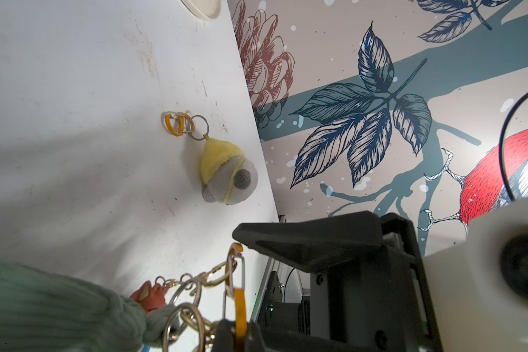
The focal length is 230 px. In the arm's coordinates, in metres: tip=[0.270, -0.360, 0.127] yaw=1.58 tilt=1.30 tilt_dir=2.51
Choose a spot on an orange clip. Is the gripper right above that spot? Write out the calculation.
Orange clip: pixel (239, 306)
Where the gripper would land: (67, 325)
Error right in the picture ≈ 0.004 m
Error up in the picture ≈ 0.009 m
Picture right, in the arm's axes = (cos(yaw), sin(yaw)) = (cos(1.58), sin(1.58)) = (-0.009, 1.000)
Picture up, in the arm's axes = (-sin(yaw), cos(yaw)) = (-1.000, -0.009)
Move = error right * picture right + error up * picture up = 0.004 * (-0.009, 1.000) + 0.009 * (-1.000, -0.009) = (-0.009, 0.004) m
Goal = tip + move = (0.270, -0.360) + (-0.009, 0.004) = (0.261, -0.356) m
Length of the move = sqrt((-0.009)^2 + 0.004^2) = 0.010 m
Lined up (within 0.02 m)? 0.010 < 0.02, so yes
